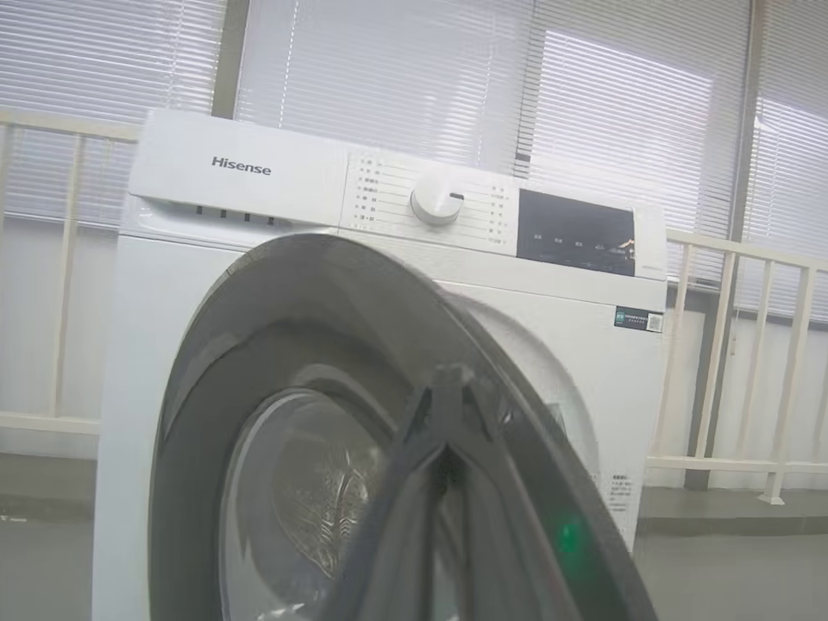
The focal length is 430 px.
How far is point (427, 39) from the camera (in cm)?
122.4
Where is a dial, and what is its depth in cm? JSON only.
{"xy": [435, 197], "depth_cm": 42.6}
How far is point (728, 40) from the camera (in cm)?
140.2
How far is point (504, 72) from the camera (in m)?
1.27
